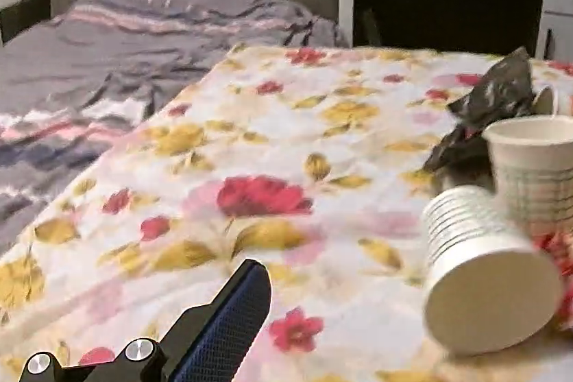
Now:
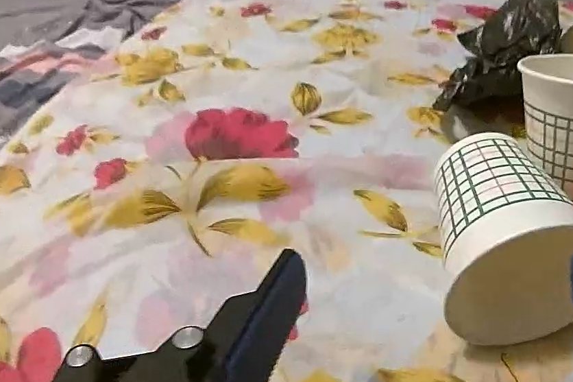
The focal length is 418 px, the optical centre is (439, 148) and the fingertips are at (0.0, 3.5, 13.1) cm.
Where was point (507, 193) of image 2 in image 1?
[468, 232]
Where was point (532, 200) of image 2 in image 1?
[485, 236]
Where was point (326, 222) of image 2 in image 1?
[335, 265]
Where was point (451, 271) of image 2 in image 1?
[425, 293]
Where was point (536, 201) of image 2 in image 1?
[488, 236]
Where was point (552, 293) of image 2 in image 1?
[512, 309]
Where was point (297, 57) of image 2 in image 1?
[308, 131]
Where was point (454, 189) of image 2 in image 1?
[432, 232]
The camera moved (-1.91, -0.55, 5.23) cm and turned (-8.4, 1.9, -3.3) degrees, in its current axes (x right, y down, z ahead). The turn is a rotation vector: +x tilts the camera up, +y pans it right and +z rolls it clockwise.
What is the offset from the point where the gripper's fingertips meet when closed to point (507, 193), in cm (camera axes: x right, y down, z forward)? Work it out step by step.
Same point in image 1: (468, 232)
Lens distortion: small
Without the rotation = (468, 232) rotated by (8.4, -1.9, 3.3) degrees = (451, 171)
Parallax in x = 451 - 507 = -56 px
Pixels from centre = 451 - 439 = 12 px
Depth = (focal length * move right - pixels from centre * move ahead) / parallax = (418 * (-1.91) - 12 * 5.23) / (-56) = (-798.38 - 62.76) / (-56) = -861.14 / (-56) = 15.4 cm
Right of the camera = (x - centre x) * depth / focal length = (507 - 439) * 15.4 / 418 = 2.5 cm
Down from the camera = (y - centre y) * depth / focal length = (193 - 148) * 15.4 / 418 = 1.7 cm
Offset = (right, down, depth) - fingertips = (2.5, 1.7, 15.4) - (0.0, 3.5, 13.1) = (2.5, -1.8, 2.3) cm
Between the fingers? no
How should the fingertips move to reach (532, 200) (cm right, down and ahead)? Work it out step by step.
Same point in image 1: (485, 236)
Lens distortion: small
Without the rotation = (485, 236) rotated by (8.4, -1.9, 3.3) degrees = (467, 175)
Parallax in x = 467 - 532 = -65 px
Pixels from centre = 467 - 439 = 28 px
Depth = (focal length * move right - pixels from centre * move ahead) / parallax = (418 * (-1.91) - 28 * 5.23) / (-65) = (-798.38 - 146.44) / (-65) = -944.82 / (-65) = 14.5 cm
Right of the camera = (x - centre x) * depth / focal length = (532 - 439) * 14.5 / 418 = 3.2 cm
Down from the camera = (y - centre y) * depth / focal length = (200 - 148) * 14.5 / 418 = 1.8 cm
Offset = (right, down, depth) - fingertips = (3.2, 1.8, 14.5) - (0.0, 3.5, 13.1) = (3.2, -1.7, 1.4) cm
Between the fingers? no
